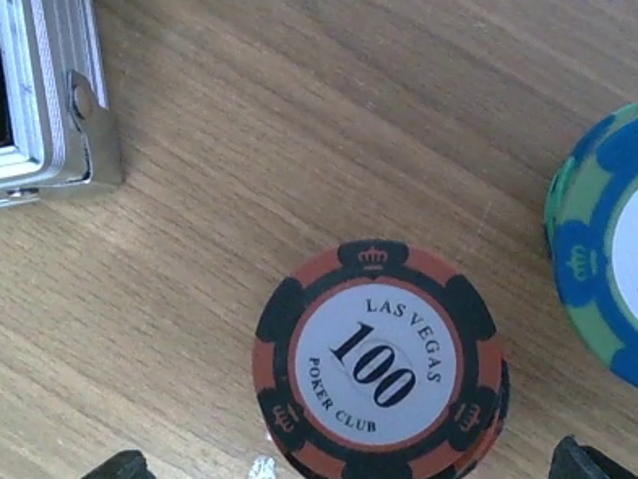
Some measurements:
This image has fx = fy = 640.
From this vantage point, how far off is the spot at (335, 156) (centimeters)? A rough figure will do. 13 centimeters.
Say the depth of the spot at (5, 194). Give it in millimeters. 119 millimeters.
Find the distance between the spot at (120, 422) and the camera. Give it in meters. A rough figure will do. 0.13 meters.
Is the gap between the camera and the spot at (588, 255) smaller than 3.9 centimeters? No.
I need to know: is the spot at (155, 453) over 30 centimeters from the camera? No.
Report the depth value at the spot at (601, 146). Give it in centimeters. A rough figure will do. 8 centimeters.
